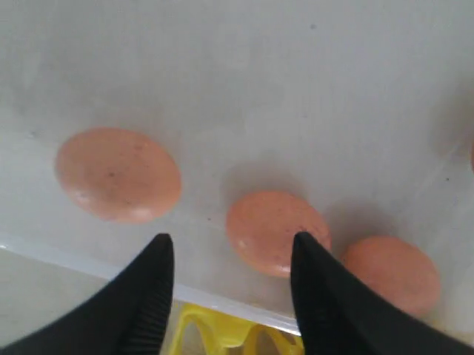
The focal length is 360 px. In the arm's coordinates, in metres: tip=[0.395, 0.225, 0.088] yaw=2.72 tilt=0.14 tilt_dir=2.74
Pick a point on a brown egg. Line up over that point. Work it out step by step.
Brown egg: at (114, 171)
Spot straight below the gripper: (210, 164)
Gap right in the image ≈ -0.045 m
Gap up in the image ≈ 0.012 m
Image right, in the arm's axes = (cos(yaw), sin(yaw)) = (cos(2.72), sin(2.72)) = (-0.912, 0.409)
Image up, in the arm's axes = (-sin(yaw), cos(yaw)) = (-0.409, -0.912)
Move = gap right · image right + gap up · image up = -0.045 · (-0.912, 0.409) + 0.012 · (-0.409, -0.912) = (0.036, -0.029) m
Target = tip + move = (0.395, 0.225) + (0.036, -0.029) = (0.431, 0.196) m
Distance to move = √(0.036² + (-0.029)²) = 0.046 m
Already lined up (within 0.02 m)? 0.046 ≥ 0.02, so no
